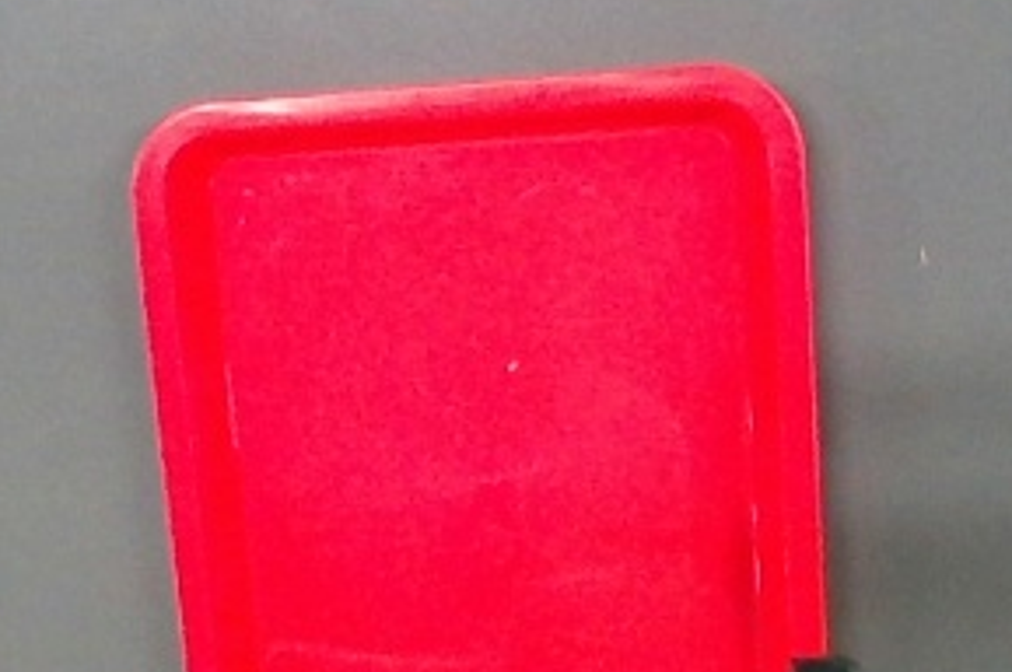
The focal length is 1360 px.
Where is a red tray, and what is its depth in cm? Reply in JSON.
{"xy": [481, 330], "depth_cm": 56.6}
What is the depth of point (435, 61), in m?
0.55
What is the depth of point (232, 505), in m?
0.58
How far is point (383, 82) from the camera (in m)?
0.56
